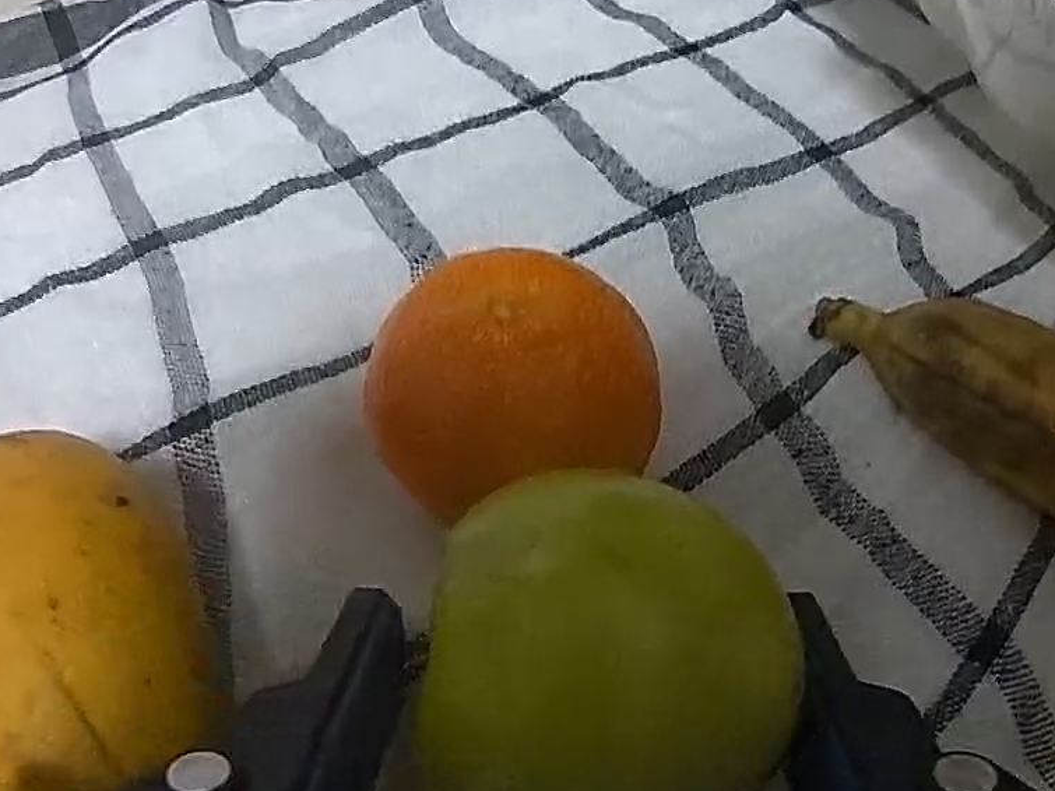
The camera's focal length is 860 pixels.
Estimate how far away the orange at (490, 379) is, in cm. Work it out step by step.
Physical span ~ 4.4 cm
Opposite edges: (363, 415), (649, 336)
Apparent span = sqrt((649 - 363)**2 + (415 - 336)**2) = 297 px
Distance from the camera = focal length * physical span / apparent span = 860 * 4.4 / 297 = 12.7 cm
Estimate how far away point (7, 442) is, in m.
0.11
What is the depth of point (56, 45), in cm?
24.1
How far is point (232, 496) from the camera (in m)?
0.14
